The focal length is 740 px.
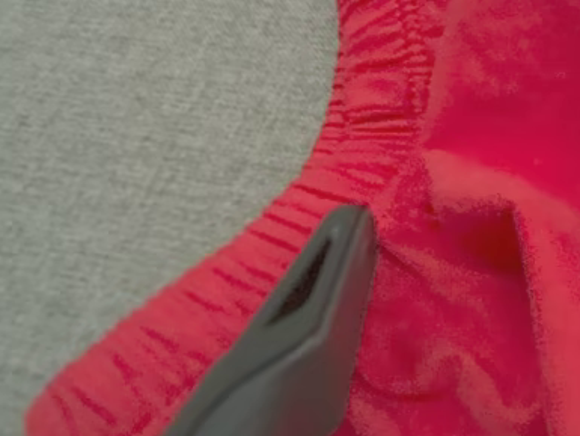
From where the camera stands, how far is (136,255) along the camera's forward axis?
14.9cm

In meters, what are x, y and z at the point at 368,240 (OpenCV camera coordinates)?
(0.011, 0.003, 0.105)

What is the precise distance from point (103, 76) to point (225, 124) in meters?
0.035

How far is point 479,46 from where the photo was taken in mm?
102

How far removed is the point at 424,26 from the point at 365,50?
0.049 ft

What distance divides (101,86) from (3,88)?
2.3 centimetres

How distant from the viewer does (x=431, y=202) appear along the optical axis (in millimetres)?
112

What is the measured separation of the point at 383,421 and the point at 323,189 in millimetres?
45

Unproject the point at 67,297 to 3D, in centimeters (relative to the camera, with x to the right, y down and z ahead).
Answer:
(-3.8, 1.4, 14.8)

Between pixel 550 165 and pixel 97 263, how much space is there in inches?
3.40

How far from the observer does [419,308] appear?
112 millimetres

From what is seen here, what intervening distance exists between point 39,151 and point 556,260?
11.3 cm

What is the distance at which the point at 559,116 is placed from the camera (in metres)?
0.099

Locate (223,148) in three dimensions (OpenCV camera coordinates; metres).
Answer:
(-0.012, -0.014, 0.157)

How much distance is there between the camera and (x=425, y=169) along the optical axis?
0.114 metres

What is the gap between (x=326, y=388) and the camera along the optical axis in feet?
0.293

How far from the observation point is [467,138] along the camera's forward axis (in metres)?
0.110

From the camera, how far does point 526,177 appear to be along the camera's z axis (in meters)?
0.107
